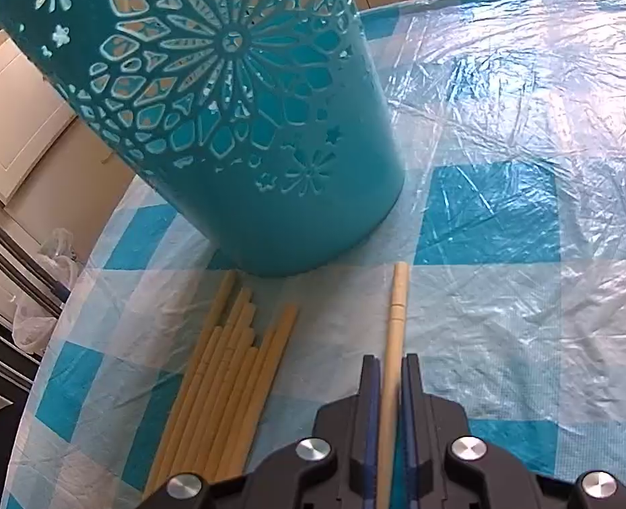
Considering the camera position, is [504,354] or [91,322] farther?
[91,322]

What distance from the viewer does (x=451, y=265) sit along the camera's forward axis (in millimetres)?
144

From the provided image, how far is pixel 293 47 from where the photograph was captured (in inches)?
4.43

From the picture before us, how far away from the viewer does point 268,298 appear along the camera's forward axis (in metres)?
0.18

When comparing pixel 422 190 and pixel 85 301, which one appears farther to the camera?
pixel 85 301

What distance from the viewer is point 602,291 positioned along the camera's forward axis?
0.354 ft

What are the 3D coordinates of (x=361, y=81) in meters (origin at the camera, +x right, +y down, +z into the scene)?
(0.015, -0.062, 0.140)

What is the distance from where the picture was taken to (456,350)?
4.84 inches

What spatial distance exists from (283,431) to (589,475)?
0.10 metres

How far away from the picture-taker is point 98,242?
299mm

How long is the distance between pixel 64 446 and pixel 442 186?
237 millimetres

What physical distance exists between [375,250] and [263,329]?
0.184 feet

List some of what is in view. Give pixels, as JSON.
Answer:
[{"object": "clear plastic sheet", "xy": [595, 101]}]

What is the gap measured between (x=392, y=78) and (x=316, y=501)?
24.6 cm

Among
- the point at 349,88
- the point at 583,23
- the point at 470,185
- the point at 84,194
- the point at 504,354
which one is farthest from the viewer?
the point at 84,194

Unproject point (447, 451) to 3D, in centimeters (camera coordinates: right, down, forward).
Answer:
(2.6, 3.9, 7.3)

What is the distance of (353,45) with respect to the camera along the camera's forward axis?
5.14 inches

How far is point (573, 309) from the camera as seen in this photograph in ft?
0.36
